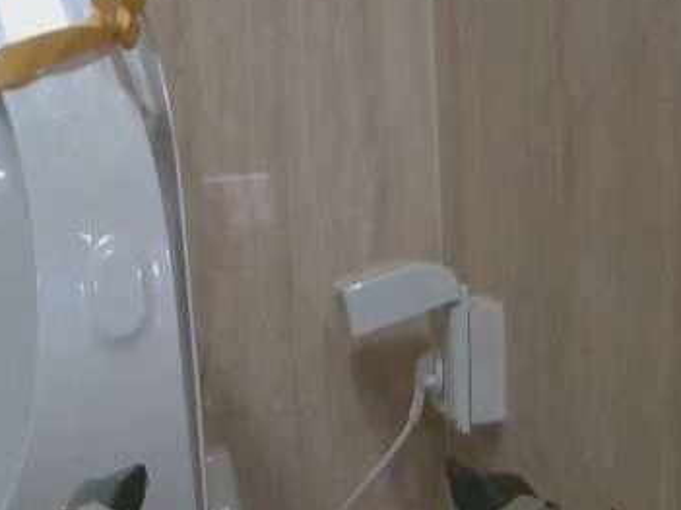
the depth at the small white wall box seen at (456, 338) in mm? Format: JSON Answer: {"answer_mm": 621}
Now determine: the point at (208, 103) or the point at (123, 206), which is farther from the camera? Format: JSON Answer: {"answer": "point at (208, 103)"}
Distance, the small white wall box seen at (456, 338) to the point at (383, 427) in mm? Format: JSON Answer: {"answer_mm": 120}
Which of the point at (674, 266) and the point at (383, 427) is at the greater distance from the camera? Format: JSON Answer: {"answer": "point at (383, 427)"}
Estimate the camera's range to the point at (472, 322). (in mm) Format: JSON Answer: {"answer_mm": 619}
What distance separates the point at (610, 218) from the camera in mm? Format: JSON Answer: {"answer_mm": 471}
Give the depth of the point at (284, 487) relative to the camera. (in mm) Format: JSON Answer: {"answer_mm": 686}
